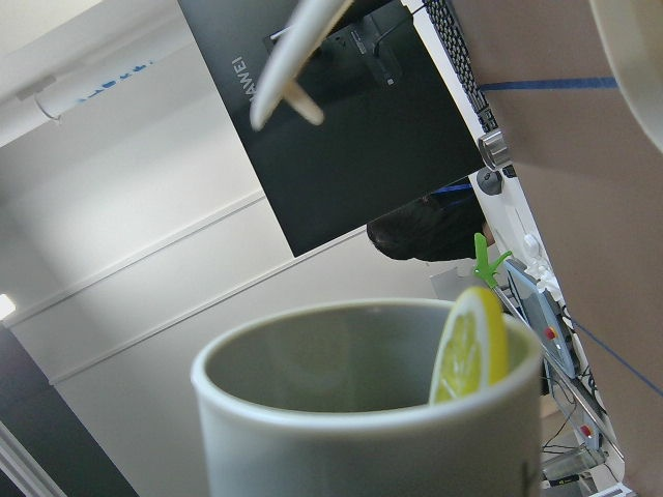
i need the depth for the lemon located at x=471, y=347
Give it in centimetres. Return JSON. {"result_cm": 11.9}
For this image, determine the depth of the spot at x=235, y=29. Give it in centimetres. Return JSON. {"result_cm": 73.2}
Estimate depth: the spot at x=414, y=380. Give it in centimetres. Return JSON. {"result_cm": 15.0}
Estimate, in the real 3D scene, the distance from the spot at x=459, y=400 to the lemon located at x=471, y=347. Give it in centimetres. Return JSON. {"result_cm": 2.1}
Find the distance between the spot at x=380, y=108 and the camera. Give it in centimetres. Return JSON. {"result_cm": 74.1}
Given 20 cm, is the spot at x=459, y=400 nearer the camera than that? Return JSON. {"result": true}
